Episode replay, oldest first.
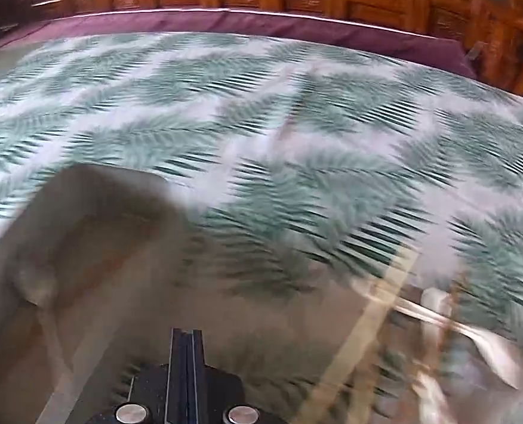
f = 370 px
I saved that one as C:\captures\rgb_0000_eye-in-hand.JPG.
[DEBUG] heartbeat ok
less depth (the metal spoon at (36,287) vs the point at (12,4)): the metal spoon at (36,287)
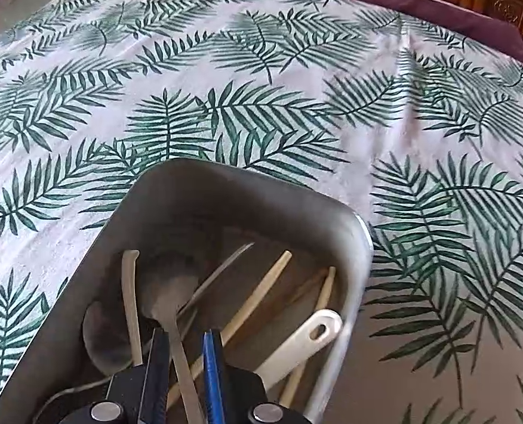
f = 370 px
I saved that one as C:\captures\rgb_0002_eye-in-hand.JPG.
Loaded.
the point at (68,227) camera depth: 9.0 in
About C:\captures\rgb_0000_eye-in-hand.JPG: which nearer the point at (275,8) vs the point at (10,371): the point at (10,371)
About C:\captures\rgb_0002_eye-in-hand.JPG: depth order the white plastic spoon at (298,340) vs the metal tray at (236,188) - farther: the metal tray
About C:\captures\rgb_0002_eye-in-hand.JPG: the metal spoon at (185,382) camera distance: 6.1 in
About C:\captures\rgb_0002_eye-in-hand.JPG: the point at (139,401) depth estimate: 3.0 in
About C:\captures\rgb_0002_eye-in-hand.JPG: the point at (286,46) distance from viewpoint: 15.0 in
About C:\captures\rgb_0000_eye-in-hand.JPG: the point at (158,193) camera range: 10.3 in
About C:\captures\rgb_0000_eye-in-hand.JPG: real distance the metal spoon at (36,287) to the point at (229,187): 7.3 in
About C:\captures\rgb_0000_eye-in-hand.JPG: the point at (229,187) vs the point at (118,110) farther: the point at (118,110)
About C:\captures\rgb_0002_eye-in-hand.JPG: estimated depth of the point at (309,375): 7.0 in
